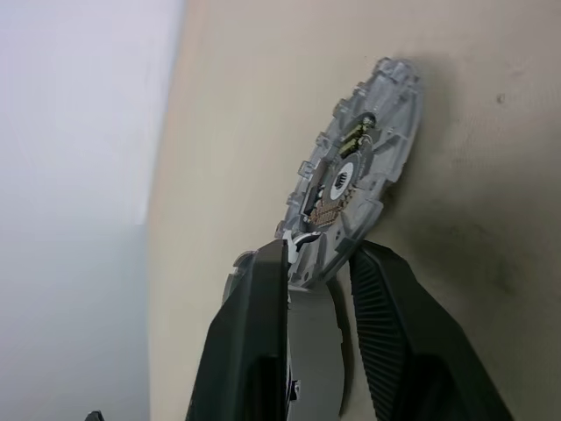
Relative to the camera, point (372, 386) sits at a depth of 0.08 m.
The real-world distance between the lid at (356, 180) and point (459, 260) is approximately 0.04 m.
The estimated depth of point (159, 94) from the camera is 0.61 m.
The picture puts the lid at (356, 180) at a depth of 0.11 m.
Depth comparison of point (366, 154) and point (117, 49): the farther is point (117, 49).
